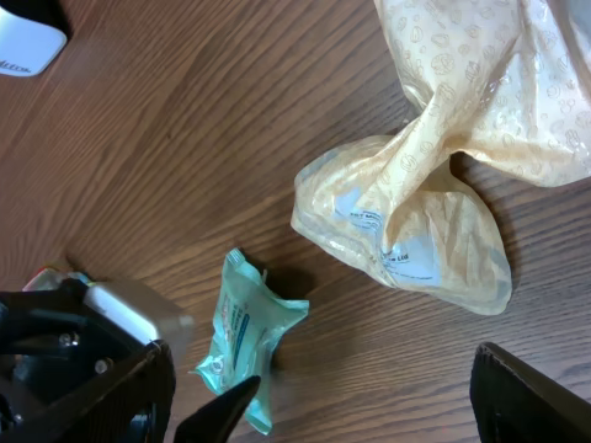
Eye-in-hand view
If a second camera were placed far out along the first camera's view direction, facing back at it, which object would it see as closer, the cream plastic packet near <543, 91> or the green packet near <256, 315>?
The green packet.
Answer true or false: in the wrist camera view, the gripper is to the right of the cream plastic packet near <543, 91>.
False.
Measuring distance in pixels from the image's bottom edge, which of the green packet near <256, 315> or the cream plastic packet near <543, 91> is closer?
The green packet.
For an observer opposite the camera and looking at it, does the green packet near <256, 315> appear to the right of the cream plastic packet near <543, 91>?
Yes.
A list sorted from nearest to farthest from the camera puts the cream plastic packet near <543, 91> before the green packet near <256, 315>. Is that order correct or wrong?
Correct.
